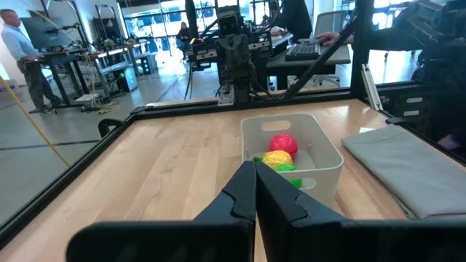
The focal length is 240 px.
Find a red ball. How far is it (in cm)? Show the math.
Position in the image: (284, 142)
Edges: (271, 140), (297, 147)
Span in pixels = √((297 - 271)² + (147 - 140)²) = 27 px
Physical span ≈ 5.1 cm
Distance = focal length × physical span / span in pixels = 240 × 5.1 / 27 = 45.3 cm
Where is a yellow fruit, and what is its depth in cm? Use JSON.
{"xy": [275, 157], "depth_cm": 40.7}
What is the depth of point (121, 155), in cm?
56.2
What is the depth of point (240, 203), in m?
0.068
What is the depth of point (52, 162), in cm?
237.8
